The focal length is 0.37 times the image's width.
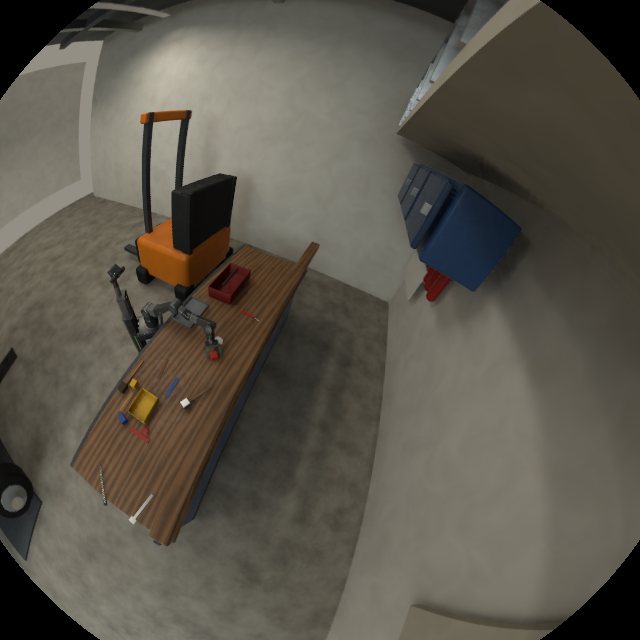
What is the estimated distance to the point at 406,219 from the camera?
2.018 m

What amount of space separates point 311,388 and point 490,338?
214.4cm

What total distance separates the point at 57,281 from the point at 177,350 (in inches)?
152.50

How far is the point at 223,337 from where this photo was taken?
74.78 inches

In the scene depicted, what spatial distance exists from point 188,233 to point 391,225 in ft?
10.239

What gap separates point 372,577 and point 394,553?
0.398 meters

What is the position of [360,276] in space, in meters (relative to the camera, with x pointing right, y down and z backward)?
(0.791, -0.850, -4.474)

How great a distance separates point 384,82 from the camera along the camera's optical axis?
6.678 feet

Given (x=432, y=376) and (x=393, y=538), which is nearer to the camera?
(x=393, y=538)

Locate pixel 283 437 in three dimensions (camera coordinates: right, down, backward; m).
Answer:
(-0.408, 1.313, -2.370)

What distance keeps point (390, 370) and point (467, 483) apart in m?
2.227

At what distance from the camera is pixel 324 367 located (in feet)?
10.435

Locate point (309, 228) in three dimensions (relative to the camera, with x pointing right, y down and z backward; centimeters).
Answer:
(-19.2, -167.0, -405.0)

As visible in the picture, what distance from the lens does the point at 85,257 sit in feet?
9.415

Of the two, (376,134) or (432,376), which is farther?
(376,134)

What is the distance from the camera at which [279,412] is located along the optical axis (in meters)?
2.558

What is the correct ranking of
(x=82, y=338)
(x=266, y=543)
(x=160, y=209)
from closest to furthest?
(x=266, y=543), (x=82, y=338), (x=160, y=209)

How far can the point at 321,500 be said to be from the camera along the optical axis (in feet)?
6.515

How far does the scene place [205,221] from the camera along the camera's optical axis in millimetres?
2675

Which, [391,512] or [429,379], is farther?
[429,379]

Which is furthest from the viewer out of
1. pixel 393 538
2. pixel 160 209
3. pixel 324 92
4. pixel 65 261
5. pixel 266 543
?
pixel 160 209

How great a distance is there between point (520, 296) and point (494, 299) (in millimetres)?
312

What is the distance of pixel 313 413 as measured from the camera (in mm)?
2680
